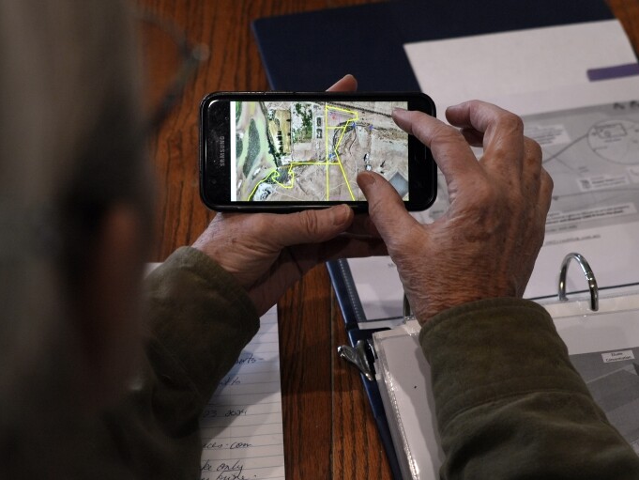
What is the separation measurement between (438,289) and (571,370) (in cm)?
11

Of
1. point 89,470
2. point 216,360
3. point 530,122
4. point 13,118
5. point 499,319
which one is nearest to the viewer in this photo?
point 13,118

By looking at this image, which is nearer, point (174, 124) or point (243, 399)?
point (243, 399)

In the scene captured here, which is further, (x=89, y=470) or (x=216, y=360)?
(x=216, y=360)

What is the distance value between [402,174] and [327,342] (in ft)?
0.61

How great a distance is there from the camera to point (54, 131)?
0.27 meters

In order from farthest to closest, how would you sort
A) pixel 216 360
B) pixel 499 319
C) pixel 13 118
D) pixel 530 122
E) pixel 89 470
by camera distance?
pixel 530 122
pixel 216 360
pixel 499 319
pixel 89 470
pixel 13 118

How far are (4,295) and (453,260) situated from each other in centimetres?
34

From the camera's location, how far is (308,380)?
0.64 metres

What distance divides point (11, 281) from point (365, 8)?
2.62 ft

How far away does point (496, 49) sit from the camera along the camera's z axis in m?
0.92

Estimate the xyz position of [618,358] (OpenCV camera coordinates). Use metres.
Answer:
(0.26, 0.10, 0.58)

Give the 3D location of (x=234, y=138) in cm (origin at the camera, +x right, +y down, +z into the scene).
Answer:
(-8, -9, 61)

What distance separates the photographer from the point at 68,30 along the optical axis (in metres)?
0.27

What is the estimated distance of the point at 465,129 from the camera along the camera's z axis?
64 centimetres

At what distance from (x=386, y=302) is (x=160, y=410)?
0.87ft

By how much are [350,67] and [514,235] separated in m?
0.43

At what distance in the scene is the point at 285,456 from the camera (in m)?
0.59

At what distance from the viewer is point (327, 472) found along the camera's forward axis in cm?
59

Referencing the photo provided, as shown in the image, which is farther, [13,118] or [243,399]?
[243,399]

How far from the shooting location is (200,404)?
564mm

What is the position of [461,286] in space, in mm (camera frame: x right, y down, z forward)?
(106, 35, 506)

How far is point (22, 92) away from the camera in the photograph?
10.4 inches
